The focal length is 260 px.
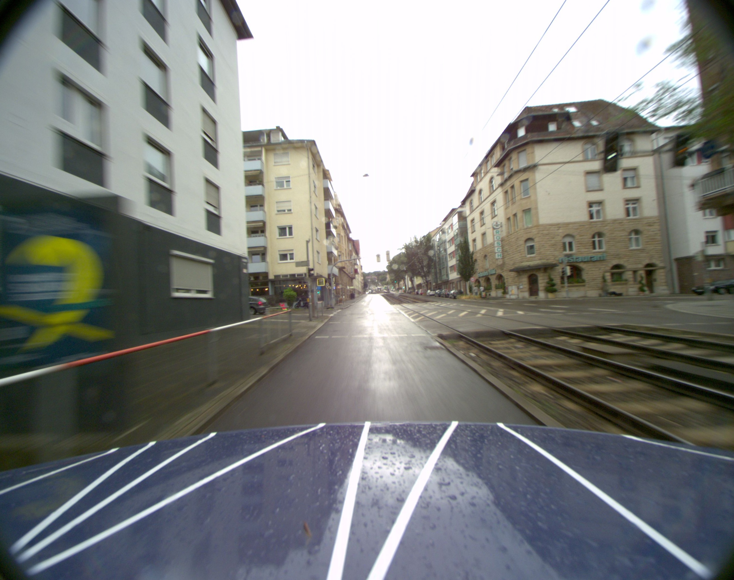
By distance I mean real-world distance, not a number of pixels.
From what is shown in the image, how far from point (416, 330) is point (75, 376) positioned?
24.9ft

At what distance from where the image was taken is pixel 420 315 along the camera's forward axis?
12568 millimetres

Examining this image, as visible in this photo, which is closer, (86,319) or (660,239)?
(86,319)

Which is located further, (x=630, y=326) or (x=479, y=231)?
(x=479, y=231)

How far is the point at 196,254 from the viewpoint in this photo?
9.51 metres

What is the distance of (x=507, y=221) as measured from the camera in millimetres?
31525

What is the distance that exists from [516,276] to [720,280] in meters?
15.2

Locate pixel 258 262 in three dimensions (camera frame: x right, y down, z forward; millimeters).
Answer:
(-11609, -3210, 27180)

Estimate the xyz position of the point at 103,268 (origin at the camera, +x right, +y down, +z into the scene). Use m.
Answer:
(-2.76, -0.26, 2.69)

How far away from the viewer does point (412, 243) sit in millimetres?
62578

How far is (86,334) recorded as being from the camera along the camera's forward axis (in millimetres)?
2629

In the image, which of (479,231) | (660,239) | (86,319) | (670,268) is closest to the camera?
(86,319)

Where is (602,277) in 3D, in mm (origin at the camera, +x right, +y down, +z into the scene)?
(24583, -1565, 27085)

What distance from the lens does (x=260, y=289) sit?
33226mm

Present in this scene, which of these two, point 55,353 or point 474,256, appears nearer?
point 55,353

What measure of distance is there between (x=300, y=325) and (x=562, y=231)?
2917cm

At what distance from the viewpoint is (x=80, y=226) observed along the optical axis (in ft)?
8.71

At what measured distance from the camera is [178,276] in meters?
8.61

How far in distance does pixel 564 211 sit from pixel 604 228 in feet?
15.3

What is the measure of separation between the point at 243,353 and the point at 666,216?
4394cm

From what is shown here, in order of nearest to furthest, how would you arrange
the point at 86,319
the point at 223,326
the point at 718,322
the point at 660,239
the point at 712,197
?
the point at 86,319
the point at 718,322
the point at 223,326
the point at 712,197
the point at 660,239

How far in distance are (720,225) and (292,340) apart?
43998mm

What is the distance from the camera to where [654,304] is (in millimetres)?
11684
